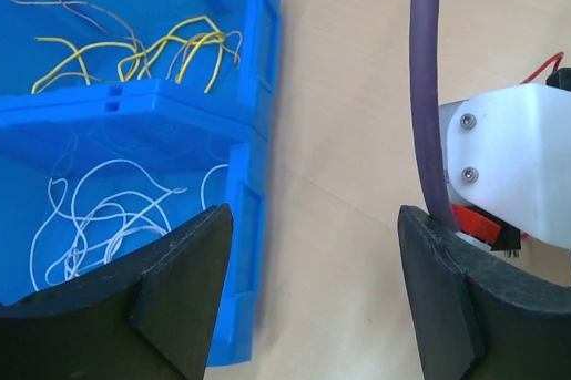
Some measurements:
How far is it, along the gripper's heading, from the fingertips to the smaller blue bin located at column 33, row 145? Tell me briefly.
Around 13.2 centimeters forward.
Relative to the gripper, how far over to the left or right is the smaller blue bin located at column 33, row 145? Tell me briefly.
From here, 21.5 centimeters to the left.
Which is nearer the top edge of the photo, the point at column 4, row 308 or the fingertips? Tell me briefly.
The fingertips are nearer the top of the photo than the point at column 4, row 308.
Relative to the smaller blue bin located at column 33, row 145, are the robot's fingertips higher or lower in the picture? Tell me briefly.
The robot's fingertips are lower in the picture.
